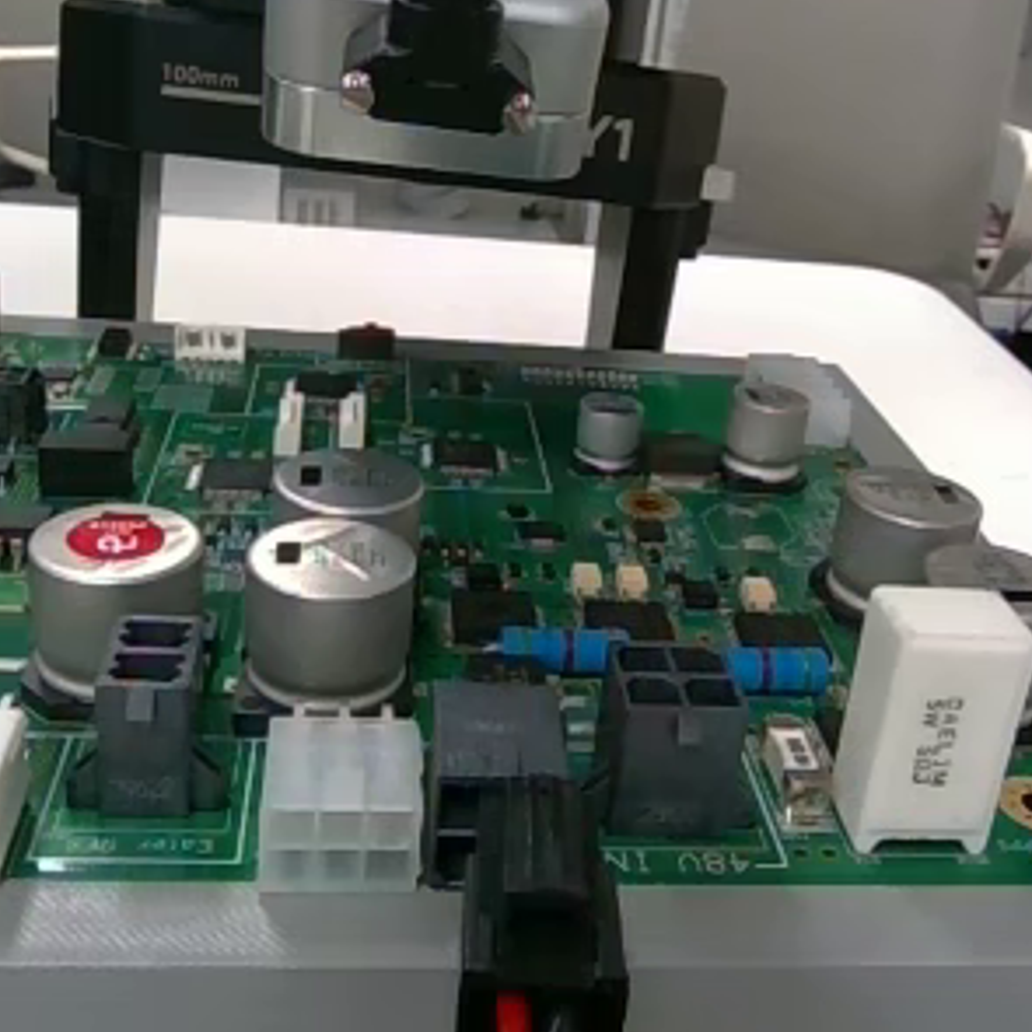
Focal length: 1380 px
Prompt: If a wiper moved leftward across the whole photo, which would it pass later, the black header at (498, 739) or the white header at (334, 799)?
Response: the white header

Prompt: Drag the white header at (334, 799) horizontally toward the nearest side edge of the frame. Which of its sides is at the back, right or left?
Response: right

